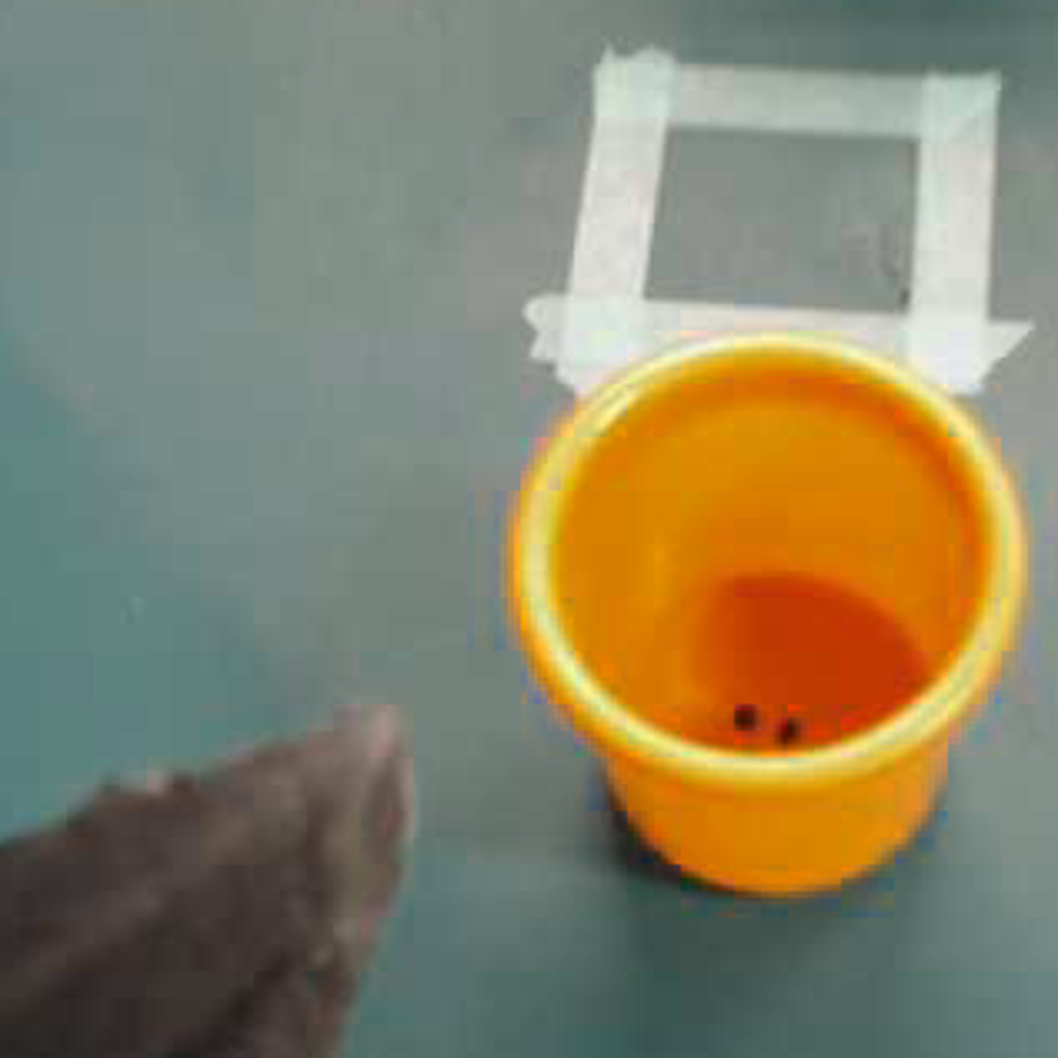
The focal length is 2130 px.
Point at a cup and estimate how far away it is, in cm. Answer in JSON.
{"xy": [769, 535], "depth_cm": 28.7}
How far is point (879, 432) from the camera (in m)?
0.258
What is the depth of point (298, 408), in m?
0.315
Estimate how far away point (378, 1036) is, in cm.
27.3
